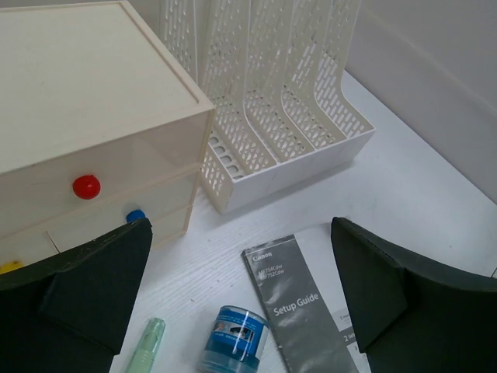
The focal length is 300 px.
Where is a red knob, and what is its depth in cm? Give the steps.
Location: (85, 186)
Opposite edges: (83, 176), (90, 198)
Apparent size = √((90 - 83)² + (198 - 176)²) = 23 px
Physical size ≈ 1.7 cm
Depth = focal length · physical size / apparent size = 300 · 1.7 / 23 = 22.2 cm
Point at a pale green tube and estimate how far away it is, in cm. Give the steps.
Location: (144, 357)
Opposite edges: (138, 343), (157, 351)
Apparent size = √((157 - 138)² + (351 - 343)²) = 21 px
Physical size ≈ 2.3 cm
Depth = focal length · physical size / apparent size = 300 · 2.3 / 21 = 32.9 cm
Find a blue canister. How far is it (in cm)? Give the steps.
Location: (238, 336)
Opposite edges: (210, 335), (261, 354)
Apparent size = √((261 - 210)² + (354 - 335)²) = 54 px
Physical size ≈ 6.0 cm
Depth = focal length · physical size / apparent size = 300 · 6.0 / 54 = 33.3 cm
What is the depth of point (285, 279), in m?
0.441
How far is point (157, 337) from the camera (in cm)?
35.6
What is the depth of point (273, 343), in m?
0.395
